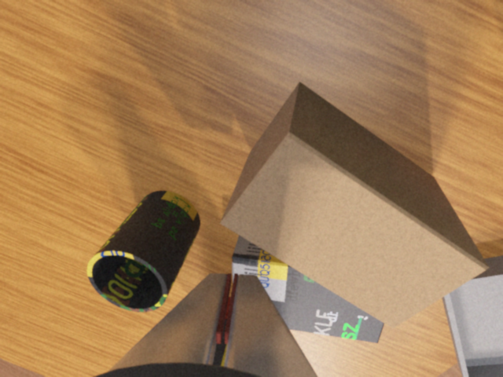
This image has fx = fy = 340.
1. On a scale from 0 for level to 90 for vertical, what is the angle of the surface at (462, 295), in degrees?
0 degrees.
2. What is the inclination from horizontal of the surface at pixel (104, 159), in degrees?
0 degrees.
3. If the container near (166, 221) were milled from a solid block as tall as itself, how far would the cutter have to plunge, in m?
0.040 m.
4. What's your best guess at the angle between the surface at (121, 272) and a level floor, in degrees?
90 degrees.
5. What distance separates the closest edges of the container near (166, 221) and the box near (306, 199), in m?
0.040 m.
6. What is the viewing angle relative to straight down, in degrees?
32 degrees.
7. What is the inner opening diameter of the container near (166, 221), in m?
0.028 m.
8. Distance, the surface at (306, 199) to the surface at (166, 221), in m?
0.074 m.
